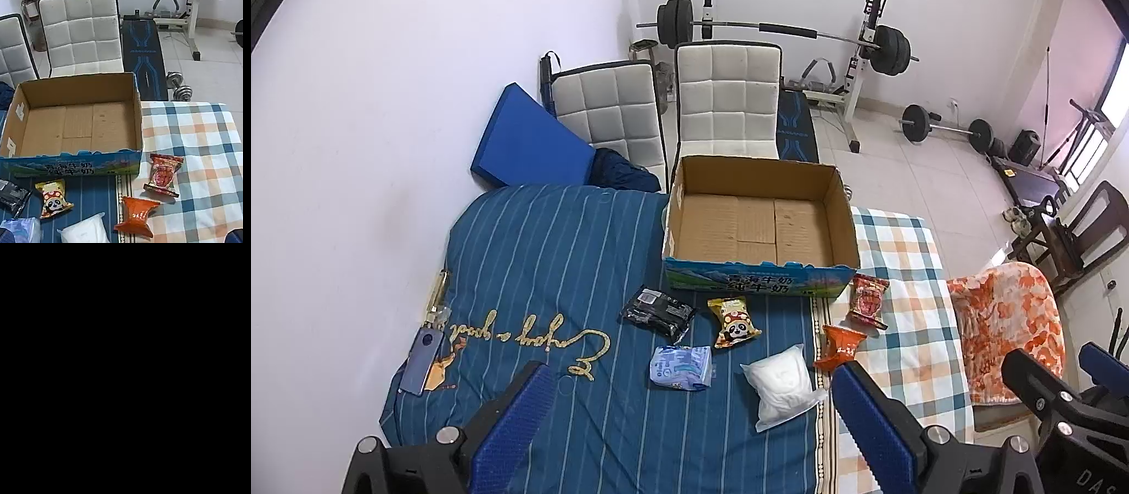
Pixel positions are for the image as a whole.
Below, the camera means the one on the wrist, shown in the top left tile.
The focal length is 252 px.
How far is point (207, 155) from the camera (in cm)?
67.4
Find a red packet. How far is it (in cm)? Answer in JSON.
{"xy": [162, 175], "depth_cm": 61.8}
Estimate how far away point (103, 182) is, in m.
0.643
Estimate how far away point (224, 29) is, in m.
2.338
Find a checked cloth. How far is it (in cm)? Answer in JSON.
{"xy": [195, 207], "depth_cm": 59.4}
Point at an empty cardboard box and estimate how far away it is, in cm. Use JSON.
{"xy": [76, 125], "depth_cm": 73.5}
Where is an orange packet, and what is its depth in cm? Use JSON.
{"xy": [137, 214], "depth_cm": 55.2}
